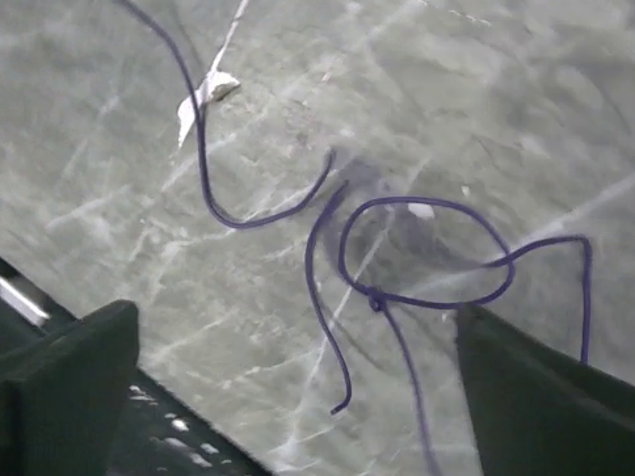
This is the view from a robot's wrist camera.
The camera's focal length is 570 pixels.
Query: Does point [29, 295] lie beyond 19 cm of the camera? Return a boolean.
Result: True
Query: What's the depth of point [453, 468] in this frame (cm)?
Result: About 21.0 cm.
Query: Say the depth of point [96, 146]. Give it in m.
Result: About 0.220 m.
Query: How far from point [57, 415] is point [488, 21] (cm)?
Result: About 14.5 cm.
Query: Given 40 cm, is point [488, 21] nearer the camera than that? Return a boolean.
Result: True
